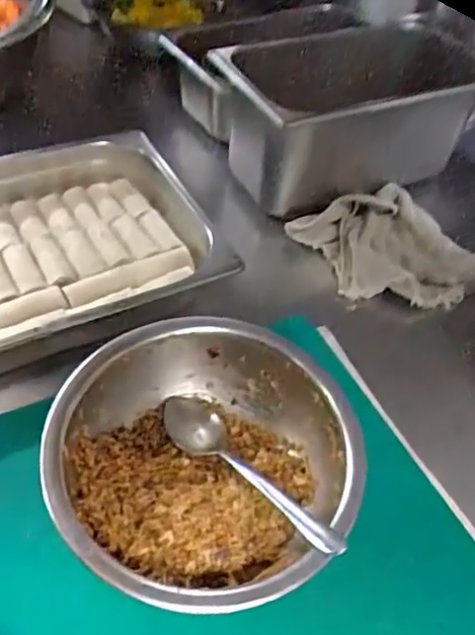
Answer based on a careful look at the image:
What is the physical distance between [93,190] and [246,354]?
31.8cm

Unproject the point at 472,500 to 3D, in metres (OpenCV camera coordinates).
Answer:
(0.289, 0.225, 0.740)

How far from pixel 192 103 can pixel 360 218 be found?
1.149 feet

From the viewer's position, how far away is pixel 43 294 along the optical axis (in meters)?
0.572

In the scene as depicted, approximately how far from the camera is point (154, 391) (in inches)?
19.62

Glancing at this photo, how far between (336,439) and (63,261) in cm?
33.7

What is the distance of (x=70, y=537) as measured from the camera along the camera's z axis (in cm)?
35.8

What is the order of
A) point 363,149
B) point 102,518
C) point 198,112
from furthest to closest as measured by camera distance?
point 198,112 → point 363,149 → point 102,518

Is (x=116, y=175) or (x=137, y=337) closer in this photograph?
(x=137, y=337)

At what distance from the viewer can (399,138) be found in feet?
2.308

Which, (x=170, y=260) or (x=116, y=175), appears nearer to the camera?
(x=170, y=260)

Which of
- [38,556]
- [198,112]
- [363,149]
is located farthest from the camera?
[198,112]

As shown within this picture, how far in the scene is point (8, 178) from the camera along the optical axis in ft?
2.127

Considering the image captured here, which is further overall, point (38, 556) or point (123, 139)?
point (123, 139)

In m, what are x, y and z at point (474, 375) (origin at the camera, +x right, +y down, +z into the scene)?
(0.282, 0.069, 0.712)

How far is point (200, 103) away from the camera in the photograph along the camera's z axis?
88.2cm

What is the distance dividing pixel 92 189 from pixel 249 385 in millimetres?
329

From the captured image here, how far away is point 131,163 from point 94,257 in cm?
16.6

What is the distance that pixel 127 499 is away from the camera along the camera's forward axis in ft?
1.380

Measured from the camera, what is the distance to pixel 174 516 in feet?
1.375

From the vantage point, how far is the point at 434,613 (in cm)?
45.2

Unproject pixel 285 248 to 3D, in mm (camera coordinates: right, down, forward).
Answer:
(60, -87, 750)

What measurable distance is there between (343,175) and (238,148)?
5.24 inches
